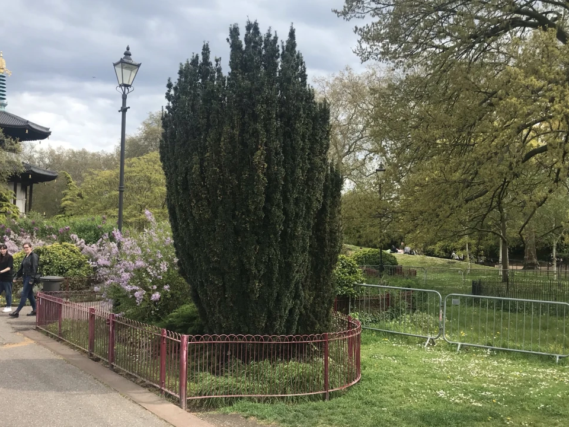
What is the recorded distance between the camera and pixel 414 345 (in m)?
9.62

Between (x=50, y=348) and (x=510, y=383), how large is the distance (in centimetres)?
709

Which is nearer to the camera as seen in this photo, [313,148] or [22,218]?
[313,148]

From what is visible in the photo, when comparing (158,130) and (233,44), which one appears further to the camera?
(158,130)

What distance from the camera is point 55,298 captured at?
9251 mm

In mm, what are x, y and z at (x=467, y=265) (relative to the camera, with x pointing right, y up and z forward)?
(13119, -3706, 36330)

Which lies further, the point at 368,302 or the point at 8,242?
the point at 8,242

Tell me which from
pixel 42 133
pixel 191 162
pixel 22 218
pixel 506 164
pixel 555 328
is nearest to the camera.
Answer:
pixel 191 162

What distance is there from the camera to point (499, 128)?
1426 cm

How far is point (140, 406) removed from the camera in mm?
5601

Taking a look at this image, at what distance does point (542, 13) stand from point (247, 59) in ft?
46.2

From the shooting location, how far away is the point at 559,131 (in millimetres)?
13210

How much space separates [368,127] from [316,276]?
15.6 metres

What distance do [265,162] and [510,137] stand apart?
9.90 meters

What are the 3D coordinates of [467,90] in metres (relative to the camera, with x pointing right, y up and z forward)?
(5.59, 3.76, 15.53)

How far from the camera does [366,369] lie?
730cm

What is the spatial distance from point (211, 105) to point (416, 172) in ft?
40.1

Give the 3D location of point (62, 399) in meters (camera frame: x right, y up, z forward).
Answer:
(-2.52, -2.11, 5.70)

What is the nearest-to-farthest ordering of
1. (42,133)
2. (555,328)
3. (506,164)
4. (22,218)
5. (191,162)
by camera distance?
(191,162) < (555,328) < (506,164) < (22,218) < (42,133)

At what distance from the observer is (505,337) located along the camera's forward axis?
31.8 feet

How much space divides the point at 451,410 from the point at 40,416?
4.37 metres

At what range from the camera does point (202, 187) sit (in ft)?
21.0

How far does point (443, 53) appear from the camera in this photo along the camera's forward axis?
16.5 m
